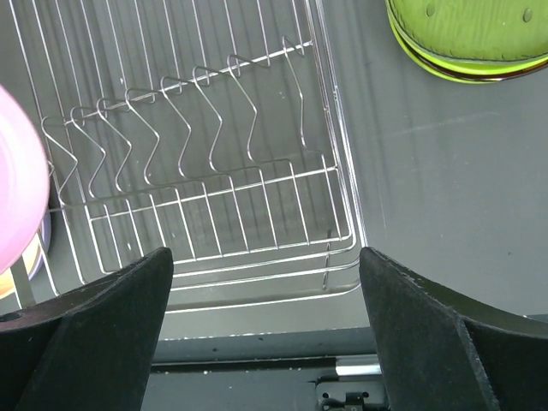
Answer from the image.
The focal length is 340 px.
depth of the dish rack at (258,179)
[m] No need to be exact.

approx. 0.34 m

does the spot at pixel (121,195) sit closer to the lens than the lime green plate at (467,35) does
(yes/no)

no

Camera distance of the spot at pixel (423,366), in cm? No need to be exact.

approx. 9 cm

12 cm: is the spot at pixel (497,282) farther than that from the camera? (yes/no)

yes

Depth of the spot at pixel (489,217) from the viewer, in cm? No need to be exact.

approx. 29 cm

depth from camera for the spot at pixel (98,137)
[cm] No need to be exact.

approx. 38 cm

